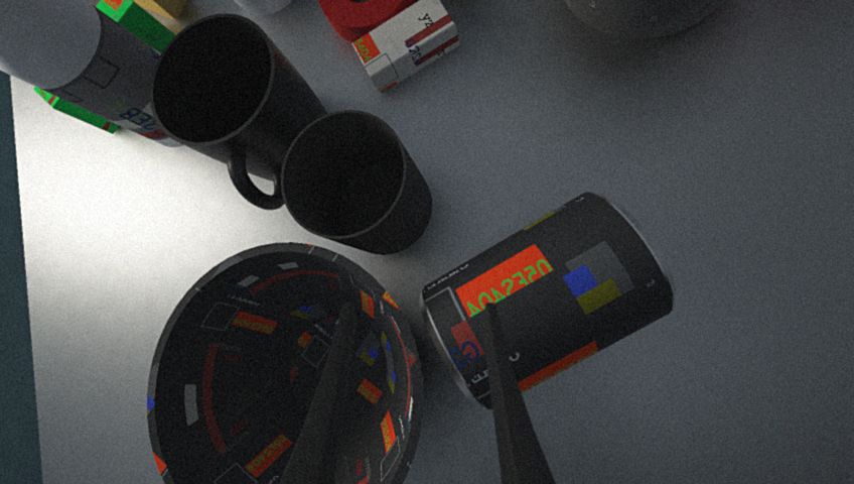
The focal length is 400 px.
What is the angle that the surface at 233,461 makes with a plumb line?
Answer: approx. 24 degrees
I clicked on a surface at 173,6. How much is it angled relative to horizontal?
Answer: approx. 90 degrees
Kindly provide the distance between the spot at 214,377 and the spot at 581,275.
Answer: approx. 21.7 cm
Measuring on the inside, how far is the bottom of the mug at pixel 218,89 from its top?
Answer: approx. 7.6 cm
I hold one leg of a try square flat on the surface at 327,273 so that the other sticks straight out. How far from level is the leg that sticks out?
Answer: approx. 24 degrees
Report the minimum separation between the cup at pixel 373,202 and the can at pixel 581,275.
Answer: approx. 3.4 cm
